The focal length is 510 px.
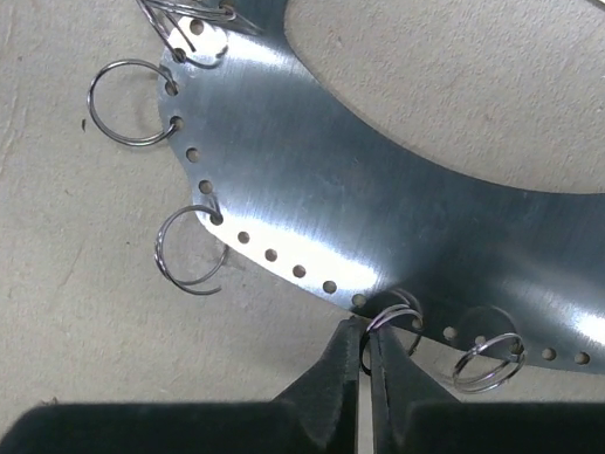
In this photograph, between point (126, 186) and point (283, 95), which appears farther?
point (126, 186)

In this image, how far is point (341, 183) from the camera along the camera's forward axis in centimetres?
14.5

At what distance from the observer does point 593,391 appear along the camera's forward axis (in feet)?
0.459

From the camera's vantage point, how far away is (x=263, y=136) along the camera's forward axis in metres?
0.147

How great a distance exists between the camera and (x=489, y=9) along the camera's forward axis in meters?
0.125

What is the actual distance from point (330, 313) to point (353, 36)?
80 millimetres

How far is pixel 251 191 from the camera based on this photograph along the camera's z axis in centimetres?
15.2

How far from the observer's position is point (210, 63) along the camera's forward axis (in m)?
0.146

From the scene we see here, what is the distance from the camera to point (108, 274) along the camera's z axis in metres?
0.172

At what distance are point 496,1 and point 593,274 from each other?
0.254 ft

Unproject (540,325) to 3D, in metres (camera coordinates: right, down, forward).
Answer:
(0.068, 0.028, 0.138)

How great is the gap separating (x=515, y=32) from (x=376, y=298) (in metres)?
0.082

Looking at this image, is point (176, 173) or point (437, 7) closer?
point (437, 7)

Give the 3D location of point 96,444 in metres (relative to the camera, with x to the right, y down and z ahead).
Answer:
(-0.013, 0.014, 0.034)

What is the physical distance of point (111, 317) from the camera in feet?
0.577

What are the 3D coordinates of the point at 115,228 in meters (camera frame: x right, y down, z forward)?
(-0.057, 0.001, 0.168)

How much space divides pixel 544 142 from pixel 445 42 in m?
0.037

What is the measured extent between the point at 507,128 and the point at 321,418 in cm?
9.2

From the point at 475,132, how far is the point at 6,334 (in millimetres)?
170

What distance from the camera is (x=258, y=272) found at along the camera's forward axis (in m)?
0.159
